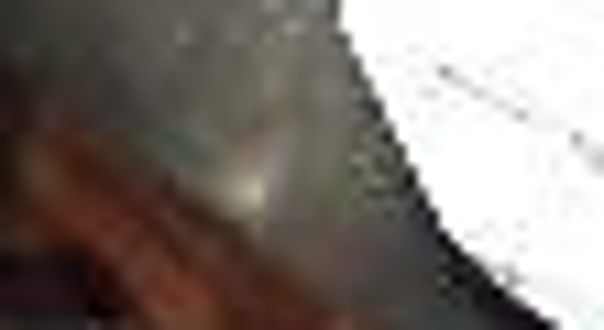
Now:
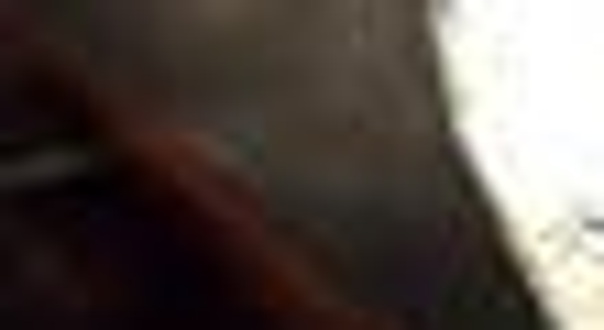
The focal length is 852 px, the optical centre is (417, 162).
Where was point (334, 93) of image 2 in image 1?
[271, 80]
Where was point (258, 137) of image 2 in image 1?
[205, 142]
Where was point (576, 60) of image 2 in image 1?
out of view
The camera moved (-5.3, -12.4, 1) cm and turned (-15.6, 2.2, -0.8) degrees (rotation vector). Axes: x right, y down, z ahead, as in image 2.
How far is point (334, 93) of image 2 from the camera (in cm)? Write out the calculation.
Match in image 1: (271, 80)
Lens distortion: small
With the camera's turn undone = (271, 80) rotated by (15.6, -2.2, 0.8) degrees = (229, -171)
Disparity in y = -171 - 93 = -264 px
Pixels from centre = -171 - 162 = -333 px
Depth = (focal length * move down - pixels from centre * move ahead) / disparity = (852 * (-12.4) - (-333) * 1) / (-264) = (-10564.8 - (-333)) / (-264) = -10231.8 / (-264) = 38.8 cm
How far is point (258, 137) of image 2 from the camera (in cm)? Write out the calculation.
Match in image 1: (205, 142)
Lens distortion: small
With the camera's turn undone = (205, 142) rotated by (15.6, -2.2, 0.8) degrees = (161, -103)
Disparity in y = -103 - 137 = -240 px
Pixels from centre = -103 - 162 = -265 px
Depth = (focal length * move down - pixels from centre * move ahead) / disparity = (852 * (-12.4) - (-265) * 1) / (-240) = (-10564.8 - (-265)) / (-240) = -10299.8 / (-240) = 42.9 cm
